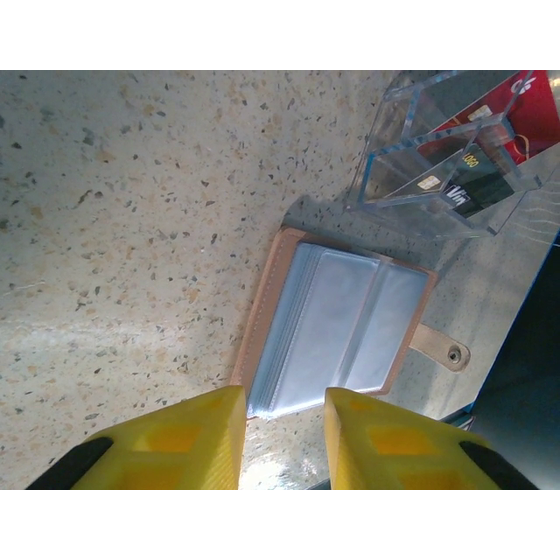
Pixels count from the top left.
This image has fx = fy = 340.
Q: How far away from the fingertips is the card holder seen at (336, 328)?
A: 10.3 cm
